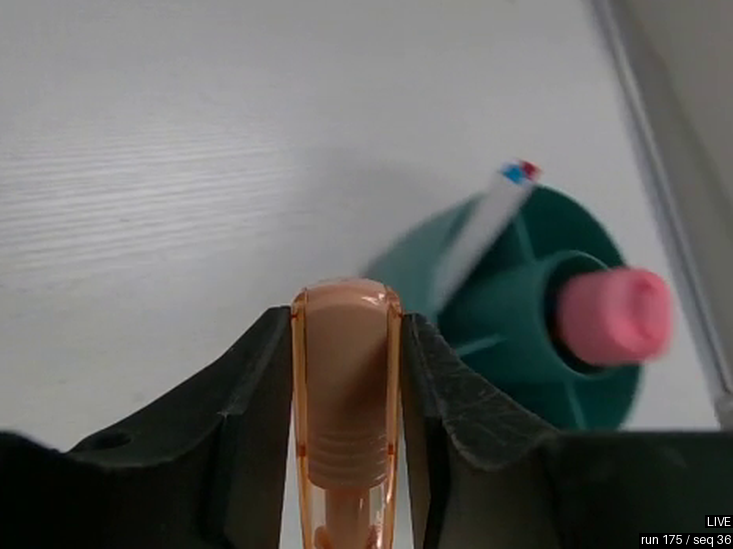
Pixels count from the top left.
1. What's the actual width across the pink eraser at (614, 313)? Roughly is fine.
49 millimetres
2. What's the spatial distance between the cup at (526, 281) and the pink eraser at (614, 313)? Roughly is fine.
48 millimetres
